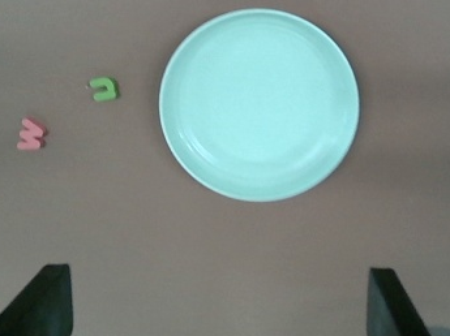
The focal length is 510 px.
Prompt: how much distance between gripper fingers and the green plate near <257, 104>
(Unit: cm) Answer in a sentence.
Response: Measured at the fingertips, my distance to the green plate near <257, 104> is 36 centimetres.

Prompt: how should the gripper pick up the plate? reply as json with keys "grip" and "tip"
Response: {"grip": "pinch the rim", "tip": "lift slowly and keep it level"}

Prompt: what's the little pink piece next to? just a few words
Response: a small green letter-like piece

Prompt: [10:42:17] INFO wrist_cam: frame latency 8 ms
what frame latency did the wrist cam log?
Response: the wrist cam logged a frame latency of 8 ms.

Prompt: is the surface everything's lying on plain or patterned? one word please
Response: plain

